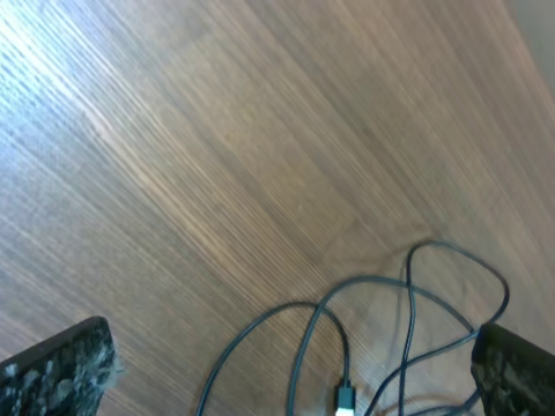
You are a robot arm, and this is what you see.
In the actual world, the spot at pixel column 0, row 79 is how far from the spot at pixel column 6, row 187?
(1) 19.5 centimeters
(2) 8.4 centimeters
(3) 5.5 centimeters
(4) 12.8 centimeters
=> 3
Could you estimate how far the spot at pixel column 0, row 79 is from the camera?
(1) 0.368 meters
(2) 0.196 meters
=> 2
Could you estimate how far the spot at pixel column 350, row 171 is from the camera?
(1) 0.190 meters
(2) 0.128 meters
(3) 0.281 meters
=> 3
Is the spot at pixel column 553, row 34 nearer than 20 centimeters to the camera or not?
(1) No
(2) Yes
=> 1
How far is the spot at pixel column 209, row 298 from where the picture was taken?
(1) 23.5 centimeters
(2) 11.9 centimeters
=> 1
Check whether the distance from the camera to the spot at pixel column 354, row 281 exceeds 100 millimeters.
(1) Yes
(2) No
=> 1
